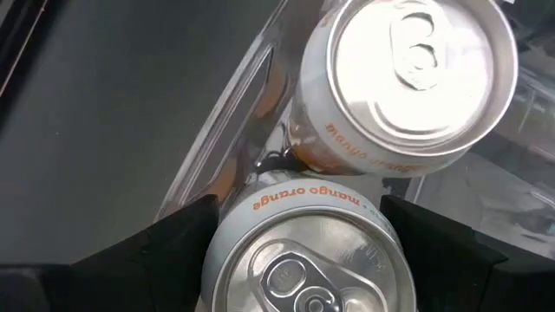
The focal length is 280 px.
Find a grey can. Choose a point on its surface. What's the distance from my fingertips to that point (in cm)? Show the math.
Where the fingertips would meet: pixel (305, 208), depth ≈ 11.0 cm
Grey can: pixel (305, 251), depth ≈ 7.3 cm
Forward = object depth - fingertip depth = 7.3 - 11.0 = -3.7 cm
Right of the fingertips ≈ -0.3 cm
Down from the fingertips ≈ 0.5 cm
Distance = √(forward² + right² + down²) = √((-3.7)² + (-0.3)² + 0.5²) = 3.7 cm
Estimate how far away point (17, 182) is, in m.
0.193
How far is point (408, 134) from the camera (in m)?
0.080
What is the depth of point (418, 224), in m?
0.084
